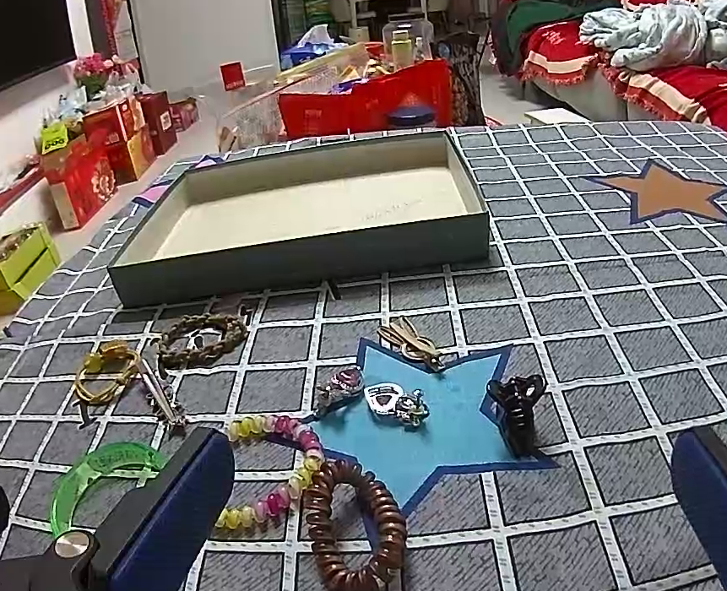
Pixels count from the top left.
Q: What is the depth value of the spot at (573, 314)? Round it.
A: ~30 cm.
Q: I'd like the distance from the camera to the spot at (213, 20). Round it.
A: ~434 cm.
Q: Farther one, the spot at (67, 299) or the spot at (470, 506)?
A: The spot at (67, 299).
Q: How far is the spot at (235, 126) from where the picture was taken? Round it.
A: ~105 cm.
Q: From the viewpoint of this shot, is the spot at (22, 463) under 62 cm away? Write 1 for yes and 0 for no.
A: 1
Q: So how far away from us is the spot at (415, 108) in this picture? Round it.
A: ~95 cm.
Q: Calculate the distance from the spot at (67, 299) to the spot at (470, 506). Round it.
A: ~39 cm.
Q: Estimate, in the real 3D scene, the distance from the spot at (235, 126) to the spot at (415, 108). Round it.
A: ~39 cm.
